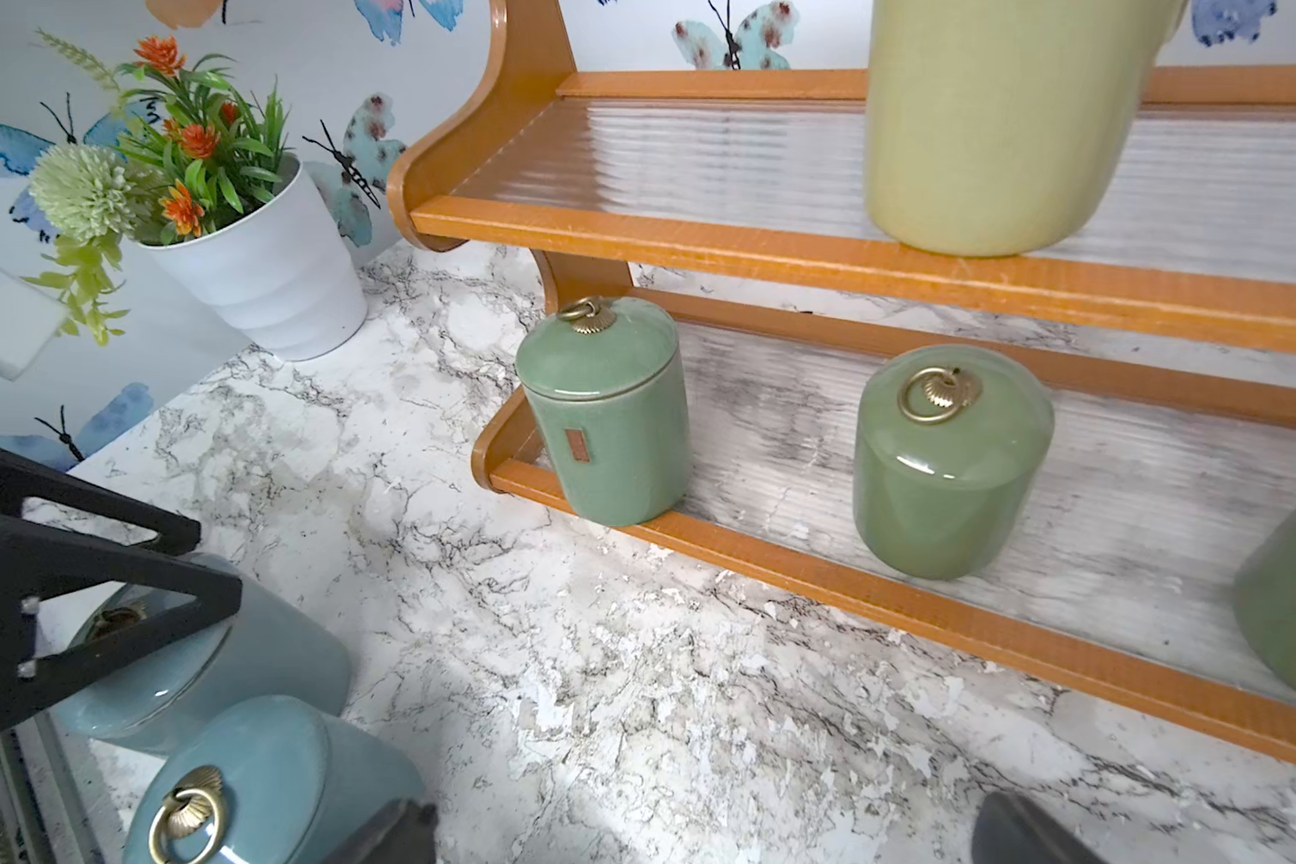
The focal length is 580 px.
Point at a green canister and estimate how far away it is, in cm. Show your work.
Location: (952, 407)
Edges: (857, 425), (1027, 493)
Span in pixels = √((1027 − 857)² + (493 − 425)²) = 183 px
True span ≈ 6.9 cm
Distance from the camera = focal length × true span ÷ span in pixels = 580 × 6.9 ÷ 183 = 21.9 cm
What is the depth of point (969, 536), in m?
0.242
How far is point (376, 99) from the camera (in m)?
0.601
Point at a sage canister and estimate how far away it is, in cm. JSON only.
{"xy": [1009, 82], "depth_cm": 14.8}
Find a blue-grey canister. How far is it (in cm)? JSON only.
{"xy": [265, 650], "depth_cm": 26.2}
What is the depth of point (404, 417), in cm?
43.7
